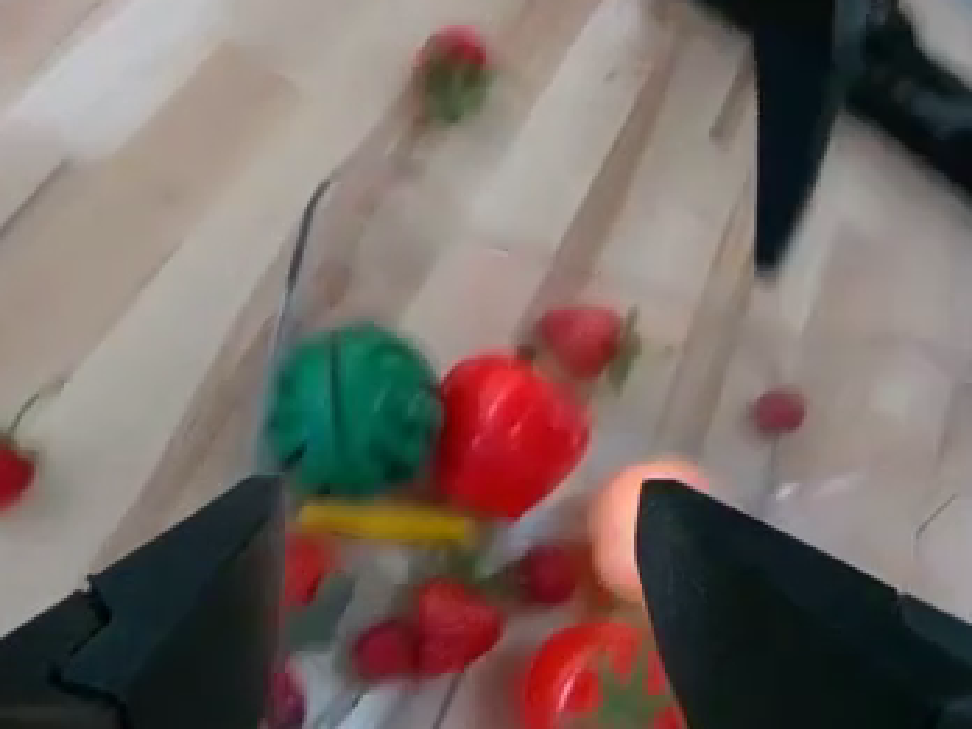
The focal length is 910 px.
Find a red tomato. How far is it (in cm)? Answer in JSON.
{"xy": [601, 710], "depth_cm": 28.3}
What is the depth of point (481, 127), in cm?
43.5
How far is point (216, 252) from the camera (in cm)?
36.1
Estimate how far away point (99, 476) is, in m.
0.31
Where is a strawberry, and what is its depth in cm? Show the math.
Location: (459, 615)
Opposite edges: (458, 582), (458, 668)
Apparent size = 668 - 582 = 86 px
Physical size ≈ 2.8 cm
Distance from the camera = focal length · physical size / apparent size = 910 · 2.8 / 86 = 29.6 cm
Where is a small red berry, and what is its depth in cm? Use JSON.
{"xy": [780, 406], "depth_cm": 41.0}
